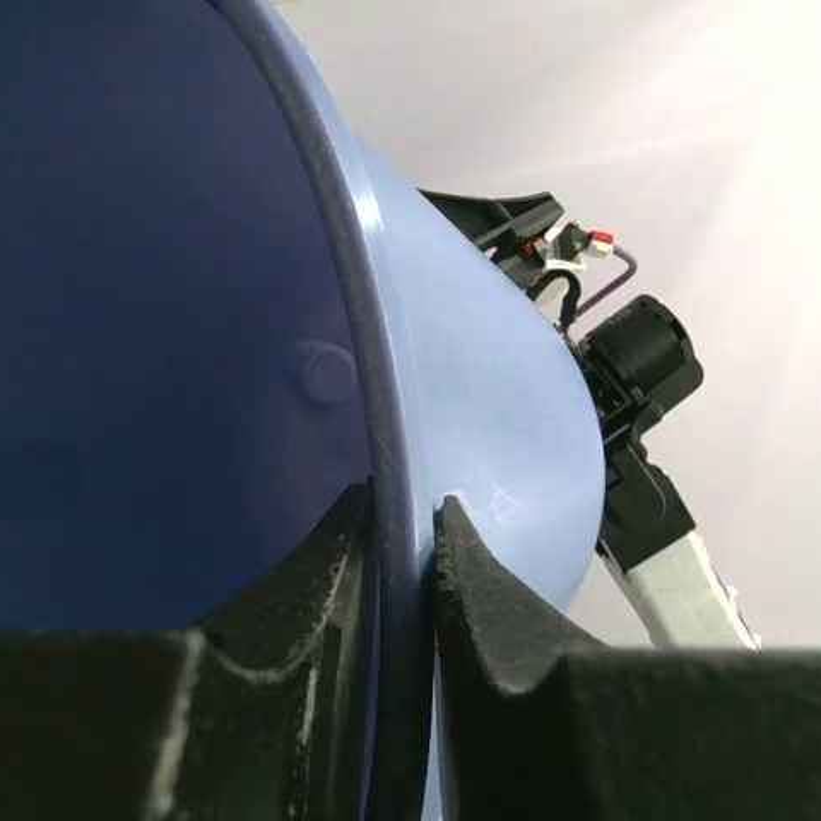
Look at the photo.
What lateral offset separates the blue container at pixel (134,377) from the gripper's fingertips? Answer: 0.064 meters to the left
Robot self-check: advance 0.09 meters in gripper direction; still short of the blue container at pixel (134,377)? Answer: no
